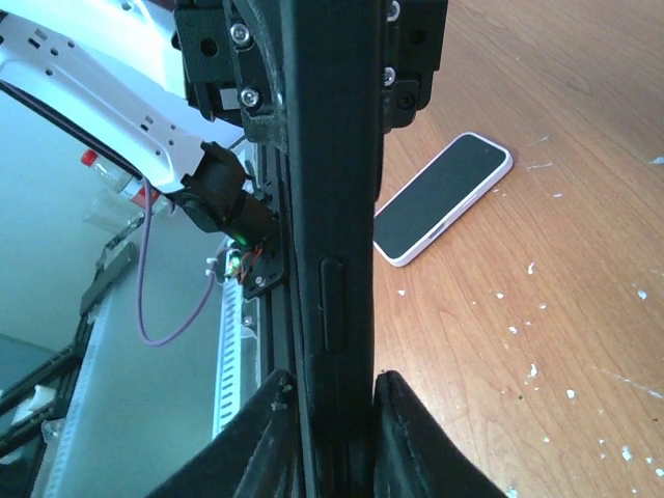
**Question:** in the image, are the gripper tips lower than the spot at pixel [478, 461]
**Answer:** No.

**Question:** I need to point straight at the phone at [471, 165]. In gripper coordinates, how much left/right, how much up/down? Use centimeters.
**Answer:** The alignment correction needed for the phone at [471, 165] in the gripper's frame is 12.9cm right and 3.8cm down.

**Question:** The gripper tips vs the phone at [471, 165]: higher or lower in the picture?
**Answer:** The gripper tips are lower in the picture.

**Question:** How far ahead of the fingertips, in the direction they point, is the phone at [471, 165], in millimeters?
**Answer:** To be level with the phone at [471, 165], the gripper must still advance 314mm.

